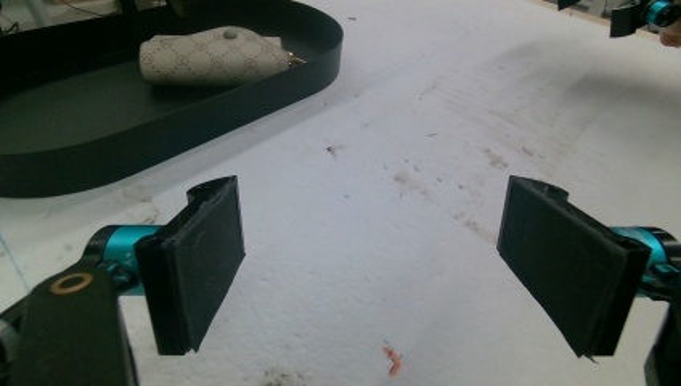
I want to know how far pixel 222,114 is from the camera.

Depth: 23 centimetres.

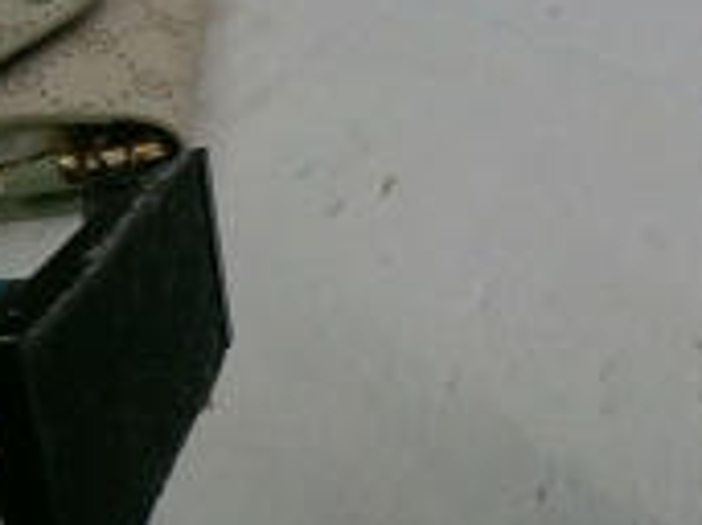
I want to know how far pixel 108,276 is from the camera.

Depth: 8 centimetres.

